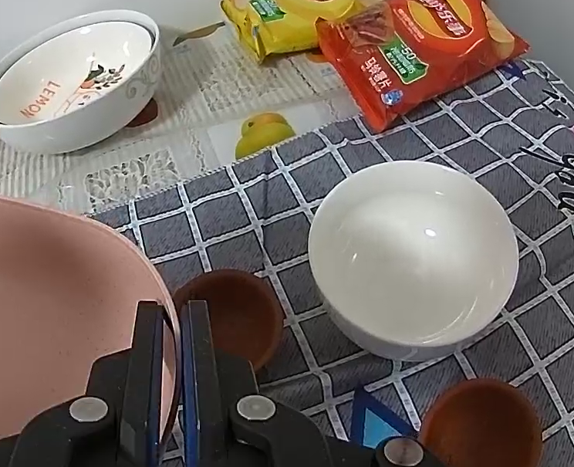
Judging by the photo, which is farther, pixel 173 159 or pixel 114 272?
pixel 173 159

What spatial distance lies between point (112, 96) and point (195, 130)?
0.083m

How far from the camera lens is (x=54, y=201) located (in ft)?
1.193

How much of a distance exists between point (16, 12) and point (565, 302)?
1.922 feet

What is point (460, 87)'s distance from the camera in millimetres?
420

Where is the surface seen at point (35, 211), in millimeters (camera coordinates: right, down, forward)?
(-79, -6, 135)

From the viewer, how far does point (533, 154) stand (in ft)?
1.176

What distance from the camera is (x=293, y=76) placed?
0.450 metres

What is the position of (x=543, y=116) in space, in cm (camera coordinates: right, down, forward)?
(24.2, -9.8, 38.3)

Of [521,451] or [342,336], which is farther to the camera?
[342,336]

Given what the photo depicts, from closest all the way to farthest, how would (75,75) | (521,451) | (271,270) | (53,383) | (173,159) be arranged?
1. (53,383)
2. (521,451)
3. (271,270)
4. (173,159)
5. (75,75)

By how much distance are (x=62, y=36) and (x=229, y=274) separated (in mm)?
359

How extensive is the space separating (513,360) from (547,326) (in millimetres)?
35

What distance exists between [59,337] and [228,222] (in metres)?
0.214

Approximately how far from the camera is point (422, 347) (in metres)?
0.222

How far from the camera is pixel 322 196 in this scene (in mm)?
355

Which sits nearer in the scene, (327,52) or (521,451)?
(521,451)

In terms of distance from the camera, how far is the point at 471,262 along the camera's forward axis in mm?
276

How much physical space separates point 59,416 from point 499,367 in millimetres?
264

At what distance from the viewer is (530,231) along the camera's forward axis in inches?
12.12

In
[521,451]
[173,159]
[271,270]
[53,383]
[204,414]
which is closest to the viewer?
[204,414]

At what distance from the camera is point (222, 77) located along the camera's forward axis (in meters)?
0.460

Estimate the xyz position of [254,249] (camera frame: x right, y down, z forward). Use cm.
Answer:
(-2.3, 1.1, 33.0)
